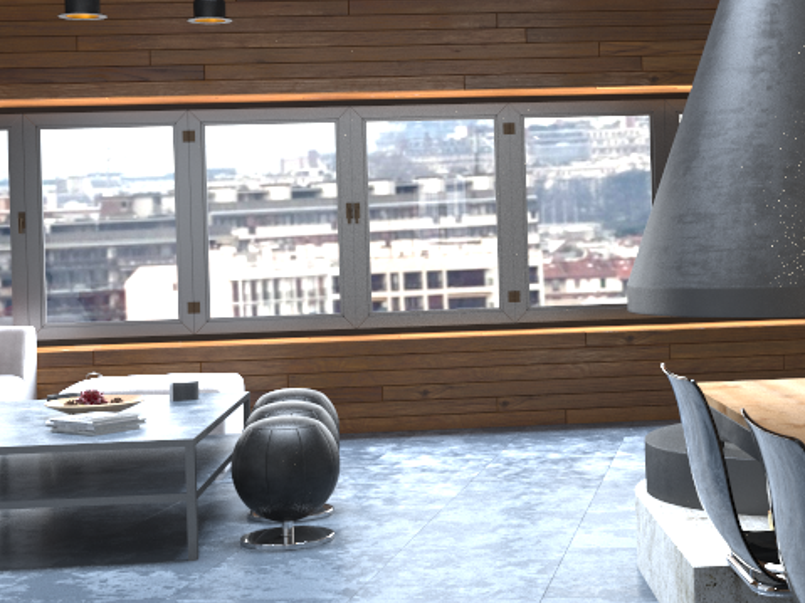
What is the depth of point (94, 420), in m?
5.57
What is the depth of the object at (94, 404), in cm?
608.4
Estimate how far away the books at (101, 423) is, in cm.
562.0
